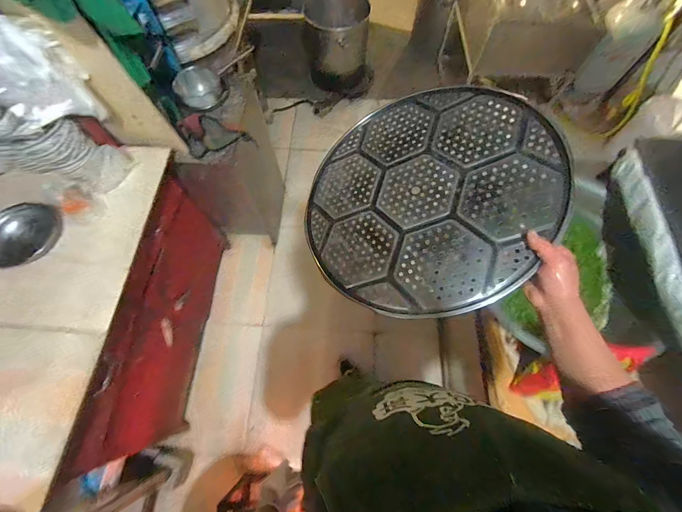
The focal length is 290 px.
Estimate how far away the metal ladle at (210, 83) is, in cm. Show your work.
Edge pixels: (174, 79), (251, 53)
Physical size: about 31.8 cm
Apparent size = sqrt((251 - 174)^2 + (79 - 53)^2) = 81 px
Distance = focal length * physical size / apparent size = 290 * 31.8 / 81 = 113.9 cm
